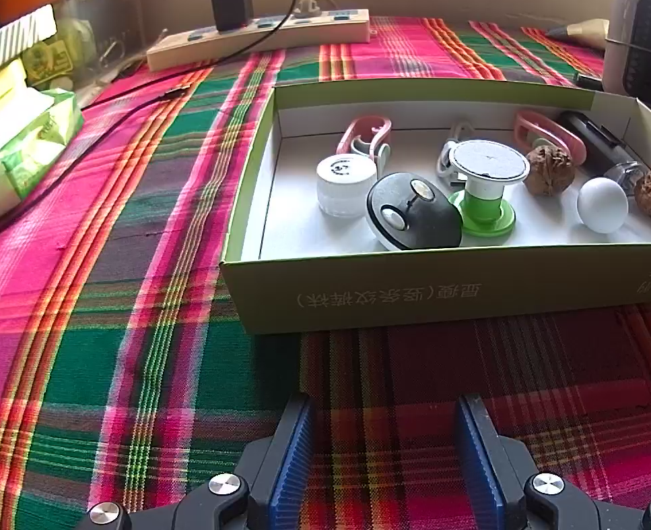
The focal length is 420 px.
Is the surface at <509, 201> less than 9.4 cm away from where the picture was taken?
no
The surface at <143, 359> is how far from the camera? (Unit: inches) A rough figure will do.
6 in
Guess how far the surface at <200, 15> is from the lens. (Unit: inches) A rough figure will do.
21 in
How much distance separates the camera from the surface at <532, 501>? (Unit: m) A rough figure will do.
0.07 m
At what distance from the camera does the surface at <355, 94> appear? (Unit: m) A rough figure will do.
0.23 m
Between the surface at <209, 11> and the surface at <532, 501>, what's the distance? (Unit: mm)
686 mm
